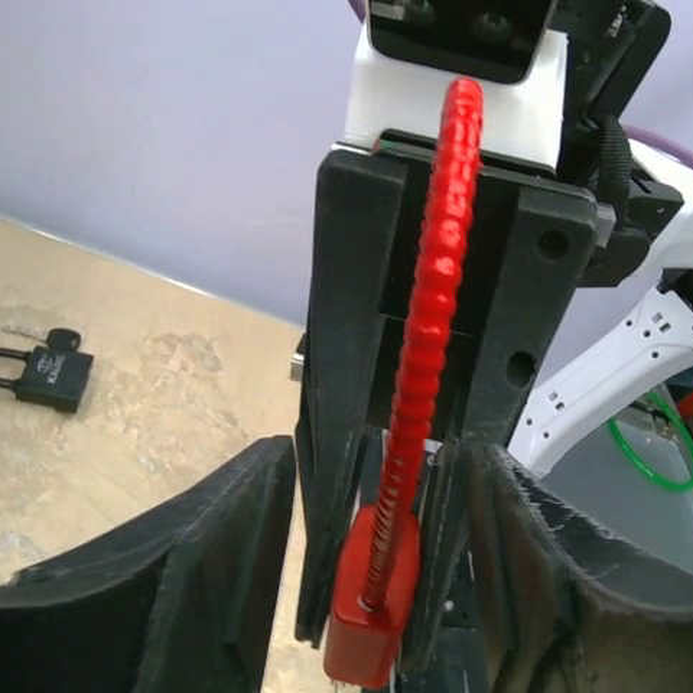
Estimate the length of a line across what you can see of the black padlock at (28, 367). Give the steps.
True size ≈ 4.6 cm
Edge pixels: (20, 400), (34, 349)
Size in pixels = √((34 - 20)² + (400 - 349)²) = 53 px
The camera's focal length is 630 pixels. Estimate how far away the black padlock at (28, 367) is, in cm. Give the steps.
Depth = focal length × true size / size in pixels = 630 × 4.6 / 53 = 54.7 cm
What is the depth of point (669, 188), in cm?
31.0
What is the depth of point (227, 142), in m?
0.658
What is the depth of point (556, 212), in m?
0.151
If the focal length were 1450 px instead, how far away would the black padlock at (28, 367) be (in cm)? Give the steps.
Depth = focal length × true size / size in pixels = 1450 × 4.6 / 53 = 125.8 cm
